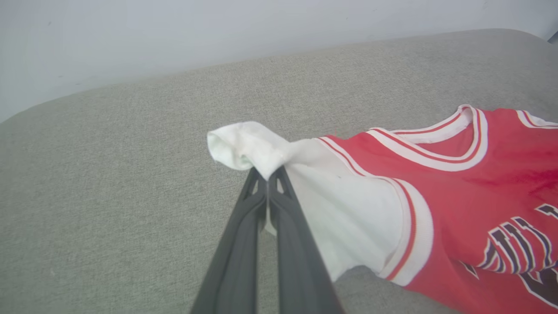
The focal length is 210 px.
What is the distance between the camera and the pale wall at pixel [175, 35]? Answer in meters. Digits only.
0.447
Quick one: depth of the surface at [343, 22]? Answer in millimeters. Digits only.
509
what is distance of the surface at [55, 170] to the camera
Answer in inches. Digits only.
9.4
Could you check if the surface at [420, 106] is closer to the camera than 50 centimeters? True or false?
true
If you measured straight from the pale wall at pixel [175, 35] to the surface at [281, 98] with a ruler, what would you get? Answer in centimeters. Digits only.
32.3
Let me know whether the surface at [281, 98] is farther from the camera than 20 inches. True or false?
false
